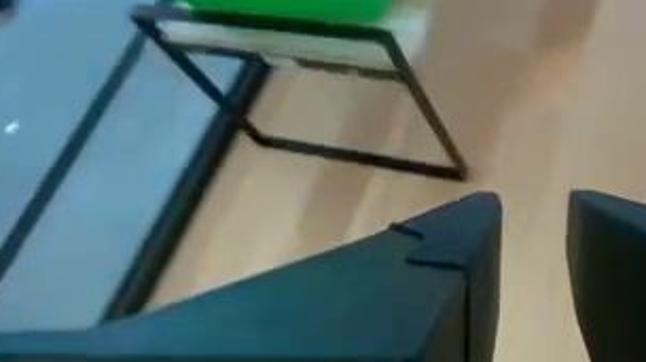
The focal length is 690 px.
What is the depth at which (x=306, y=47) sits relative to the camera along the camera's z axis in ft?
1.43

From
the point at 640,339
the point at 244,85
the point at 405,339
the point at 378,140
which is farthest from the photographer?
the point at 244,85

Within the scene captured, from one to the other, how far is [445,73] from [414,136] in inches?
2.63

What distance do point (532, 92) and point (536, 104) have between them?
0.57 inches

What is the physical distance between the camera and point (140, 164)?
2.02m

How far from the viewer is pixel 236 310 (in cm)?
5.7

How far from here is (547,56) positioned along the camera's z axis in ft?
1.82

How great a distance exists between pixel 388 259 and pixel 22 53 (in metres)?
2.69

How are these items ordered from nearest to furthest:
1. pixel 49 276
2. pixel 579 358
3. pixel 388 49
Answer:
pixel 388 49
pixel 579 358
pixel 49 276

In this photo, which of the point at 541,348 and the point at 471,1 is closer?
the point at 541,348

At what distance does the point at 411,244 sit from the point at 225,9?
1.329 ft

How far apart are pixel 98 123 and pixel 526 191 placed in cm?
186.8

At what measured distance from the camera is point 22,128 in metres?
2.32

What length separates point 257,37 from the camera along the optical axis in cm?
45.3

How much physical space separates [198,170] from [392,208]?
0.620 ft

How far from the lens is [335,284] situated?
63 mm

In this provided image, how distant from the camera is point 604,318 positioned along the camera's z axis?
0.283 feet

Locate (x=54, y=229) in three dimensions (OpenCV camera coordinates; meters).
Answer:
(-0.695, 0.121, 2.020)

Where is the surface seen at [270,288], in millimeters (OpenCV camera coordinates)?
(-4, 9, 63)

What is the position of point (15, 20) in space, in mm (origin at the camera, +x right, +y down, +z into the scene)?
(-1073, -584, 2660)

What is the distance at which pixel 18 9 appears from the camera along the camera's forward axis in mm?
2699

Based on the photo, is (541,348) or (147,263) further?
(147,263)

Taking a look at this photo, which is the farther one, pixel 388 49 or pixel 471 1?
pixel 471 1
